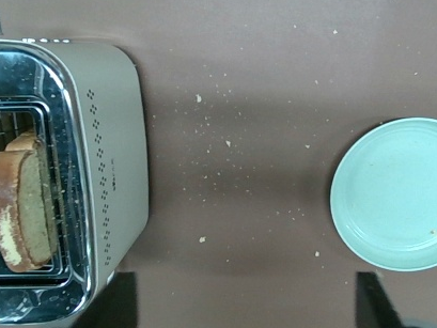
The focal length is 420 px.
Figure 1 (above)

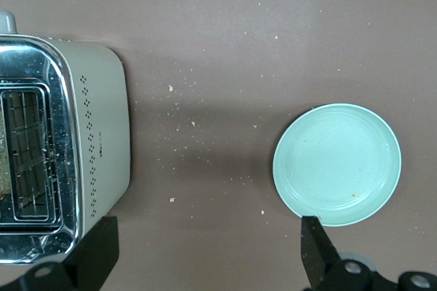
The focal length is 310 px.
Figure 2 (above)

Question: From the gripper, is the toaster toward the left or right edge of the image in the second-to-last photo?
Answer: Left

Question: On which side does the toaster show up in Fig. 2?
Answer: Left

